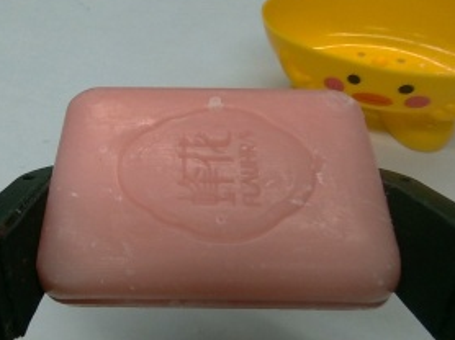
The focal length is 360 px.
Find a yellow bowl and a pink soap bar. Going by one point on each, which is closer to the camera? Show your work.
Yellow bowl: pixel (411, 43), depth: about 19.0 cm
Pink soap bar: pixel (216, 201), depth: about 7.5 cm
Comparison: 7.5 < 19.0
Closer to the camera: pink soap bar
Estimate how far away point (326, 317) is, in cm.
14.9
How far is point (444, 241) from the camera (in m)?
0.07
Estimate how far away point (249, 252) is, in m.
0.07
